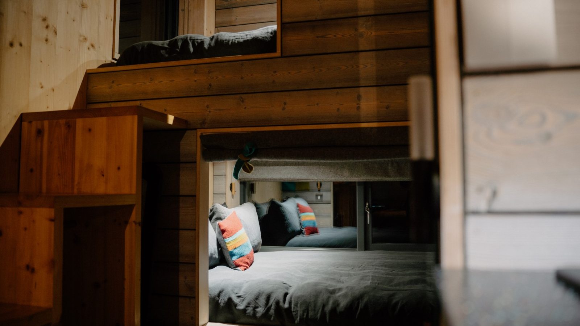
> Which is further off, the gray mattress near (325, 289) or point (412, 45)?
The gray mattress near (325, 289)
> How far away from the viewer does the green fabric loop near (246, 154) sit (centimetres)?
272 centimetres
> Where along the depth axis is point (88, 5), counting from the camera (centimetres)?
309 centimetres
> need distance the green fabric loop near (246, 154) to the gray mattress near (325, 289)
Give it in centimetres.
113 centimetres
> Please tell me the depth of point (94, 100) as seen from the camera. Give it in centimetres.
311 centimetres
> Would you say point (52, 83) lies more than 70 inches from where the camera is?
Yep
